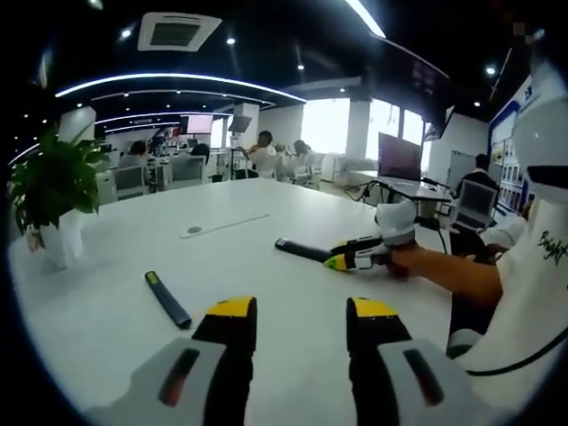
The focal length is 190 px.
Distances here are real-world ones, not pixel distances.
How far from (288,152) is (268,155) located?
1.124 m

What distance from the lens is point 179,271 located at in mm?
309

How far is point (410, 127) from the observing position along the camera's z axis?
3.149 meters

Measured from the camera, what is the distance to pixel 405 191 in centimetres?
66.8

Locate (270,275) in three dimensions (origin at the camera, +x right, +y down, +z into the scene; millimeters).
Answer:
(-25, 112, 330)

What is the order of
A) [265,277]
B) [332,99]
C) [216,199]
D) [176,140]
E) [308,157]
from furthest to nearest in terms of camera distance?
[176,140] > [332,99] > [308,157] > [216,199] > [265,277]

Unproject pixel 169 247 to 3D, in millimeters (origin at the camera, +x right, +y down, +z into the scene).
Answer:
(-271, 79, 382)

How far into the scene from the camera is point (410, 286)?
0.287 meters

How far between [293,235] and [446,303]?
399 millimetres

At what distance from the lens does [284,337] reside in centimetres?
20.5

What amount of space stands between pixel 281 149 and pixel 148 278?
14.943ft

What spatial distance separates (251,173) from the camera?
344.5cm

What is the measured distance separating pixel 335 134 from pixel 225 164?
3.187 meters

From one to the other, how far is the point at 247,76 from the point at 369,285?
5074 mm

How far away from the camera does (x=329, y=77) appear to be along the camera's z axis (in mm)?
3555

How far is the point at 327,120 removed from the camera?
4.810 metres

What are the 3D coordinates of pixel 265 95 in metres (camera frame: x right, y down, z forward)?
(-0.641, -3.765, 5.239)

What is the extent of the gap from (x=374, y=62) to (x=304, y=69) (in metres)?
3.788

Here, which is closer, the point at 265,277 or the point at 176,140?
the point at 265,277

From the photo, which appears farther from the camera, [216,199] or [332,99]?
[332,99]

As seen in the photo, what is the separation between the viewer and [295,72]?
3543 millimetres

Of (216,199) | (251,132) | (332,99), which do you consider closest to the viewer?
(216,199)

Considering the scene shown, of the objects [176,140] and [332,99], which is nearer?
[332,99]
